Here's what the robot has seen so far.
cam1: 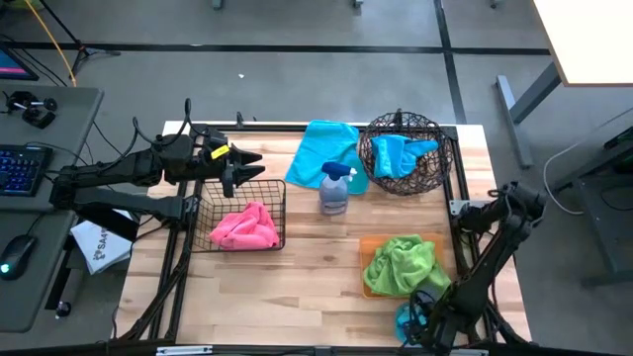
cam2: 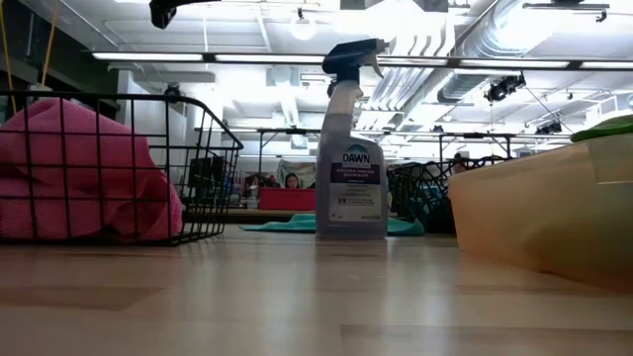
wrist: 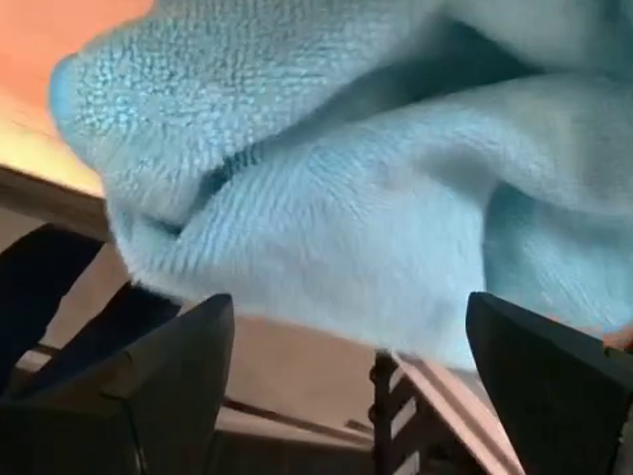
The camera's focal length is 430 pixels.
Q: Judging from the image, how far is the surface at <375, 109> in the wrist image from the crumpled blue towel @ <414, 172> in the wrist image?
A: 1.9cm.
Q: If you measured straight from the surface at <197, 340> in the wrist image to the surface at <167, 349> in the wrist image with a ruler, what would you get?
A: 0.8cm.
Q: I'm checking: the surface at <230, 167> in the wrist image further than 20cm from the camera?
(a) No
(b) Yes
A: a
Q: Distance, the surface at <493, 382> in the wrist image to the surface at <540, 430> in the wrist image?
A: 1.6cm.
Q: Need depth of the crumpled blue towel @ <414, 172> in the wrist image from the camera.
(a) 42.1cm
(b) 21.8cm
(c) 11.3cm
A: c
